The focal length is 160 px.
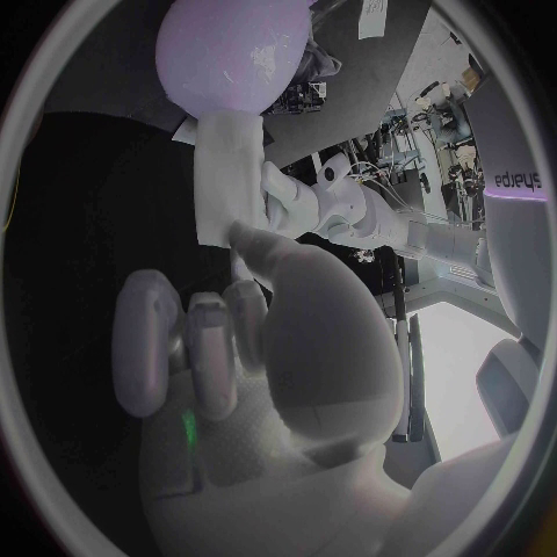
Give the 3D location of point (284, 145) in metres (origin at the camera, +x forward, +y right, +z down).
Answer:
(0.504, 0.039, -0.395)

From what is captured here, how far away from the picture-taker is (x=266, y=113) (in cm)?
31.3

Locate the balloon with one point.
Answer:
[232,55]

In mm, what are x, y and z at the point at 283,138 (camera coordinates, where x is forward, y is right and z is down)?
(460, 32, -386)

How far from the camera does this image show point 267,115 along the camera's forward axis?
13.03 inches

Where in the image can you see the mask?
[225, 185]

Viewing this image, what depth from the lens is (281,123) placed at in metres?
0.383

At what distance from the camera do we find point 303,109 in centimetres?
29.1

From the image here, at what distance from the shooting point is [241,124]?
136 mm

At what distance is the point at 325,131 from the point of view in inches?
18.36

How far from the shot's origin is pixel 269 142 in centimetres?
44.8

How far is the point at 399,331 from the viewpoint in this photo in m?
0.459

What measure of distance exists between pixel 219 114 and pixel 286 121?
356 millimetres

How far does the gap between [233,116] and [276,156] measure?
0.501m
